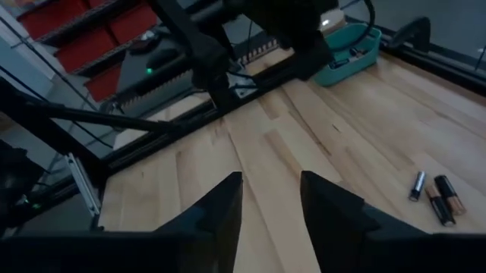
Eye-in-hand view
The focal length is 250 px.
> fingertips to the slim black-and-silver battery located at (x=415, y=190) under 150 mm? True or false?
false
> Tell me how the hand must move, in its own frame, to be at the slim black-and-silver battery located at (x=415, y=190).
208 mm to the right, then 118 mm down, then 175 mm forward
